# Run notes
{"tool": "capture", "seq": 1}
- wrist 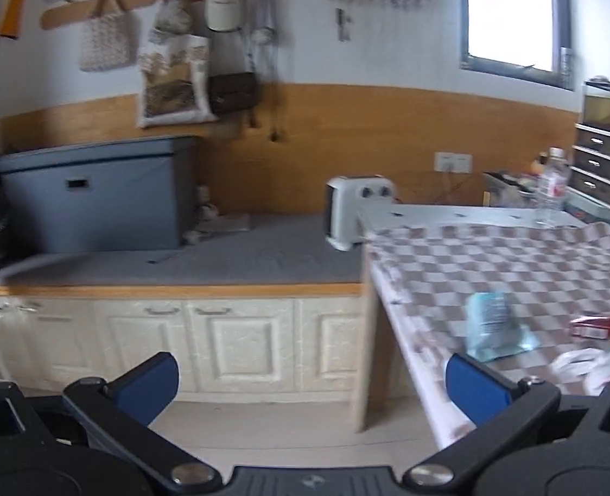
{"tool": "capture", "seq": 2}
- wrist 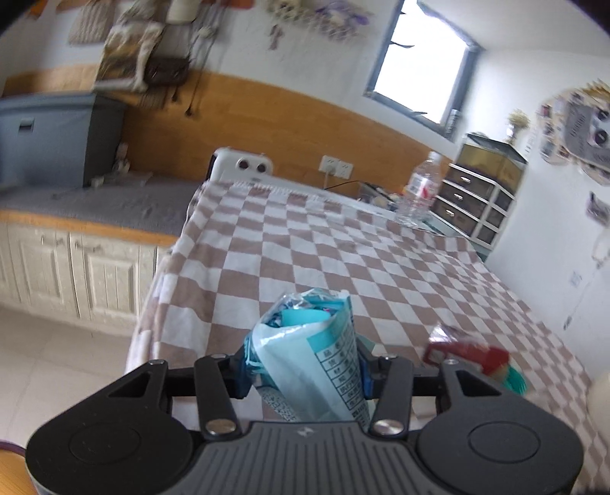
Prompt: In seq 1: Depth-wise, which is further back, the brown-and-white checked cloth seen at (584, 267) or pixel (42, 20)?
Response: Pixel (42, 20) is more distant.

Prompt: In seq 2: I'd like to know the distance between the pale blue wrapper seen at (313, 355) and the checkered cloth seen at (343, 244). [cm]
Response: 37 centimeters or so.

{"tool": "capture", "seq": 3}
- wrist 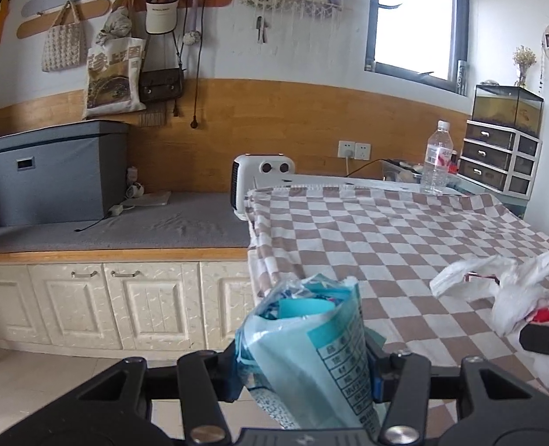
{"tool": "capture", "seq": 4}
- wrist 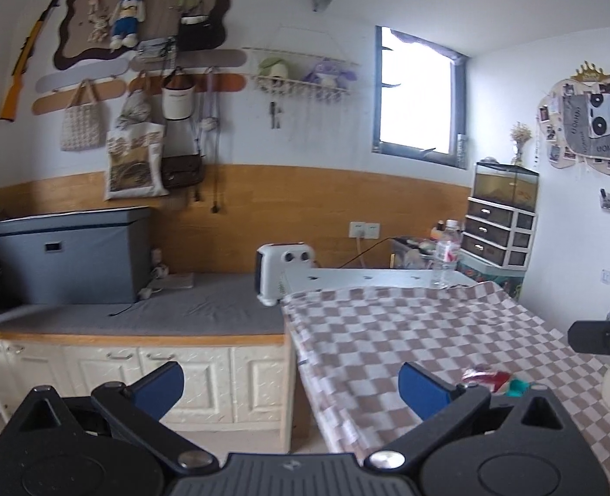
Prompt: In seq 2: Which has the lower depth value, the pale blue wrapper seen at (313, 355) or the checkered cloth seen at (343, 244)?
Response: Looks like the pale blue wrapper.

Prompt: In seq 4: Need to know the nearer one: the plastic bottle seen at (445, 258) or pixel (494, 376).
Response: I'd say pixel (494, 376).

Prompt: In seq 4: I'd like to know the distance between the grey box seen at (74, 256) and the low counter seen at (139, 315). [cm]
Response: About 40 centimeters apart.

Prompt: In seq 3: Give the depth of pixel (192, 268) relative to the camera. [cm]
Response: Estimated at 109 centimeters.

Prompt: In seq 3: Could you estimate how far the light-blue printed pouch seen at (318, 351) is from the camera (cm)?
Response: Maybe 9 centimeters.

